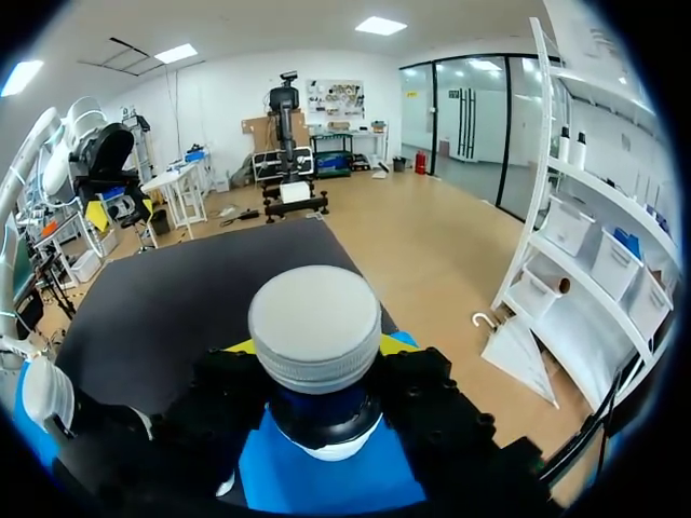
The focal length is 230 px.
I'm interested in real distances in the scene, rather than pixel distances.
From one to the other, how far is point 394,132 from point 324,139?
1.64 m

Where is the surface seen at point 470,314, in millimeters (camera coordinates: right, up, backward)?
(862, -389, -1212)

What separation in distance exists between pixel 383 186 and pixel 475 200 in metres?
1.40

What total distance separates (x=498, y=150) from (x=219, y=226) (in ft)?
12.23

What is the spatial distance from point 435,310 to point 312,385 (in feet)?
4.65

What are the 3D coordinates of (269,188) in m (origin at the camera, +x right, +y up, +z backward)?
(-0.809, 0.822, -2.763)

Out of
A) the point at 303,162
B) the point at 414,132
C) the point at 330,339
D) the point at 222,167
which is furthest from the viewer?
the point at 414,132

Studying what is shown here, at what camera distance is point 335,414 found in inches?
2.91

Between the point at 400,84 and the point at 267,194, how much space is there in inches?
143.49

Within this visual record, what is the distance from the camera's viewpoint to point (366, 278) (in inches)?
62.35

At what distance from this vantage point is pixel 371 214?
2419 millimetres

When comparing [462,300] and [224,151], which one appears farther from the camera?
[224,151]

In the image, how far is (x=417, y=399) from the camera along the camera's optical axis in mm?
59

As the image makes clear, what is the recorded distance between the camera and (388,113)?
393.8 centimetres

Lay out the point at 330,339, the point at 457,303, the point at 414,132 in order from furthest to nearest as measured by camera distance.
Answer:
1. the point at 414,132
2. the point at 457,303
3. the point at 330,339

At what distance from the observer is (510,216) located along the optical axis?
235.9 centimetres

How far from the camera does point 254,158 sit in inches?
121.73

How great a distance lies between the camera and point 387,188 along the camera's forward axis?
3.11 meters

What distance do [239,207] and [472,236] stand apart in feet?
8.94

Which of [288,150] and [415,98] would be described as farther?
[415,98]

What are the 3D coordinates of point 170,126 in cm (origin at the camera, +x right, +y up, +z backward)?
(-284.7, 220.7, -278.0)

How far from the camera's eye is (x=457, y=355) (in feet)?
3.27
